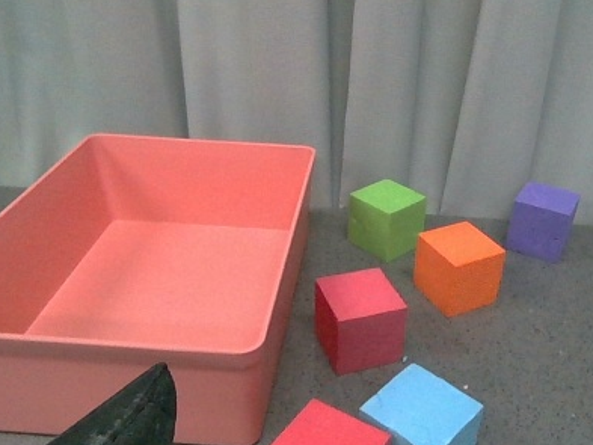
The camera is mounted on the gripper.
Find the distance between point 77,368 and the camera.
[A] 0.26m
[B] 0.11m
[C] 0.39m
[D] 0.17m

C

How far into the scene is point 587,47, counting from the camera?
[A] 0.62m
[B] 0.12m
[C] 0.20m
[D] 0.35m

A

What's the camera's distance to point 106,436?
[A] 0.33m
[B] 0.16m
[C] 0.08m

C

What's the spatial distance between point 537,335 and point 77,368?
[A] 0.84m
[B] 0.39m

B

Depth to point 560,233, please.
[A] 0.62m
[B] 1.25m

A

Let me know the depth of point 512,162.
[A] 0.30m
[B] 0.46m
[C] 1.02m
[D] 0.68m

D

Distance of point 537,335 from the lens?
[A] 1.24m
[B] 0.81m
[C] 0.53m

C

